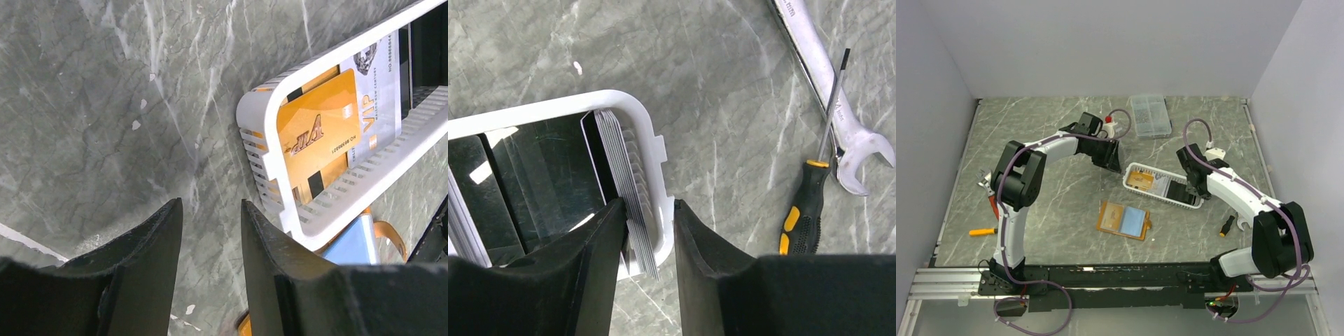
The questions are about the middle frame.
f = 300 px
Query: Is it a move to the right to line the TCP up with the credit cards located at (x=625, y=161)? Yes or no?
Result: no
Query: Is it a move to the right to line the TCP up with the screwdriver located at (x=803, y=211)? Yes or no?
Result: yes
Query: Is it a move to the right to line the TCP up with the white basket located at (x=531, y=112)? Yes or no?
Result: no
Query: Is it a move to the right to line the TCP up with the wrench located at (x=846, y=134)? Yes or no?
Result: yes
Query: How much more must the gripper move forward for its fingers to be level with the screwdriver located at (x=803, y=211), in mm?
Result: about 33 mm
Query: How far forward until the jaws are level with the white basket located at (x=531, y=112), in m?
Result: about 0.049 m
